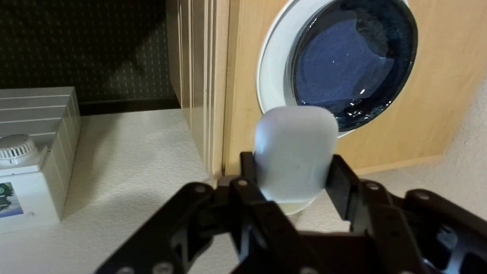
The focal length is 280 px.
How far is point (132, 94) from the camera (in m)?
1.083
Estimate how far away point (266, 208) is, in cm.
9.9
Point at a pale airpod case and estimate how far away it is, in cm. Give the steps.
Location: (296, 146)
Edge pixels: (253, 153), (329, 164)
Span in pixels = √((329 - 253)² + (164 - 153)²) = 77 px
Physical span ≈ 4.3 cm
Distance from the camera = focal length · physical span / span in pixels = 280 · 4.3 / 77 = 15.6 cm
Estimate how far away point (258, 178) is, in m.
0.158
